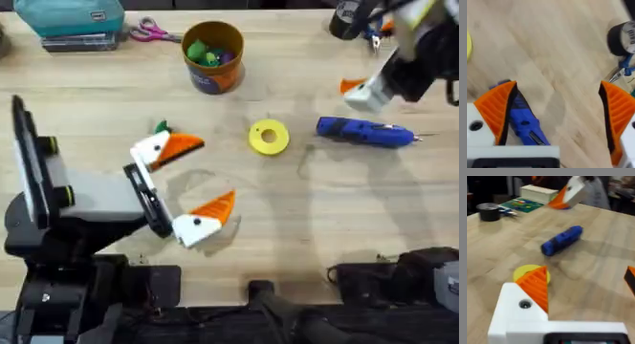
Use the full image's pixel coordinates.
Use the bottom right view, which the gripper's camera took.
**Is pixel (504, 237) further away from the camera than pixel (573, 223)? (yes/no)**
no

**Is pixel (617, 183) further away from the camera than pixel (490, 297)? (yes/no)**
yes

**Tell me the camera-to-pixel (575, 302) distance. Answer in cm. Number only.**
37.5

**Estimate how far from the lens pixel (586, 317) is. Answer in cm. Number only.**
34.6

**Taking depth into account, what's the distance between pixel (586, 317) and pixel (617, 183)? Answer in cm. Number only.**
200.8

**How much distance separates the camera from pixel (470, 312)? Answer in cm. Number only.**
32.6

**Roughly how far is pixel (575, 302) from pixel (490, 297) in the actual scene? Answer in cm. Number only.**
18.5

